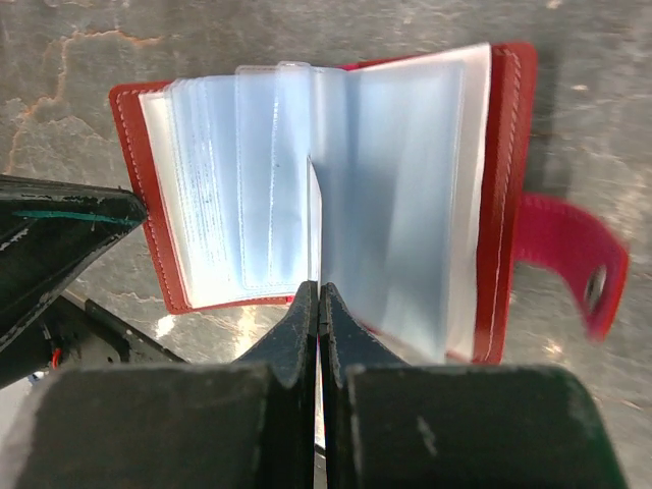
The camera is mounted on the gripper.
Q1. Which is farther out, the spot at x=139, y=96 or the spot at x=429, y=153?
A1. The spot at x=139, y=96.

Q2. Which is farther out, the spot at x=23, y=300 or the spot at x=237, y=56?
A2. The spot at x=237, y=56.

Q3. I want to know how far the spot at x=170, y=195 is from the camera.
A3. I'd say 6.5 inches.

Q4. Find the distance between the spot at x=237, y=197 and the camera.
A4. It's roughly 6.4 inches from the lens.

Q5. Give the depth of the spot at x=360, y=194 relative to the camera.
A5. 6.0 inches from the camera.

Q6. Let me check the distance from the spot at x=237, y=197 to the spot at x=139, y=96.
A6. My estimate is 2.1 inches.

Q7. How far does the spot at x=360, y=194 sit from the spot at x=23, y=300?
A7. They're about 5.0 inches apart.

